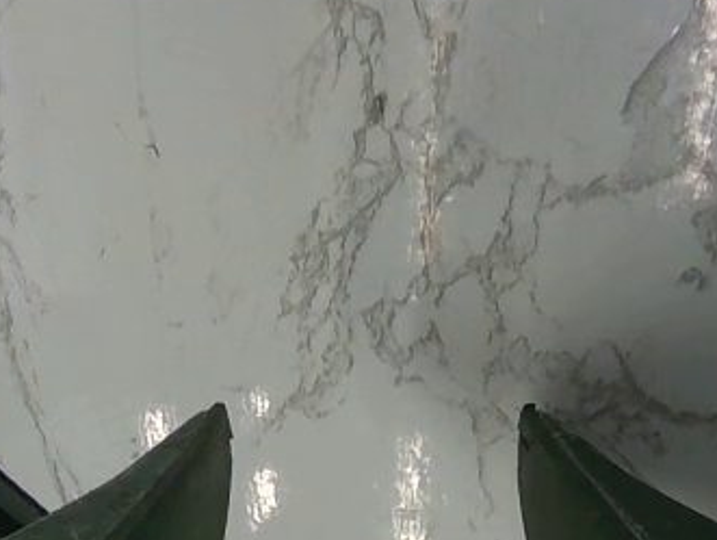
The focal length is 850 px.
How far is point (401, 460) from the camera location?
178mm

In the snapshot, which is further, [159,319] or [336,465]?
[159,319]

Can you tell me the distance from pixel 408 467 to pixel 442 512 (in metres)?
0.012

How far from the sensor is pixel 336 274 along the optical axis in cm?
17.6

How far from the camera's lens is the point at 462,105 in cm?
14.3

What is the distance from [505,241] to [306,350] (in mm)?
63

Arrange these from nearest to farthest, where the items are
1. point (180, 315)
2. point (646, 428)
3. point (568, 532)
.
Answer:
point (568, 532) < point (646, 428) < point (180, 315)

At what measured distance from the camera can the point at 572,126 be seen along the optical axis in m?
0.130

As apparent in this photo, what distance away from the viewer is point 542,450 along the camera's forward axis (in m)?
0.126

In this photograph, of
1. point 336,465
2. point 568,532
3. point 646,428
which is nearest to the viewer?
point 568,532

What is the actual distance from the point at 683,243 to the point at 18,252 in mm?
223

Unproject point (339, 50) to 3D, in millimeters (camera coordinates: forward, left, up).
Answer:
(159, 3, 40)

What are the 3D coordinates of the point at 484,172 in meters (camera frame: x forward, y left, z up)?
(0.144, -0.021, 0.016)

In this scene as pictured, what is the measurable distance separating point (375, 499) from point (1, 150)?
0.165 meters

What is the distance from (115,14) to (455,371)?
0.119 m

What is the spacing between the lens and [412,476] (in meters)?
0.177

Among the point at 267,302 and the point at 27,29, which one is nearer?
the point at 267,302

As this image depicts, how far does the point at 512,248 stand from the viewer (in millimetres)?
144

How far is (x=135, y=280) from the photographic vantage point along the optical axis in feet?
0.765

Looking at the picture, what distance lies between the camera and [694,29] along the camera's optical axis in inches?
4.48

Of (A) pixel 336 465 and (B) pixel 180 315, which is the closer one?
(A) pixel 336 465

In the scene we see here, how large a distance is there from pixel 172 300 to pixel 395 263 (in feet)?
0.267

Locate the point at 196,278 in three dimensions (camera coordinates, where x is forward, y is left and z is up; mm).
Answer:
(213, 40, -2)
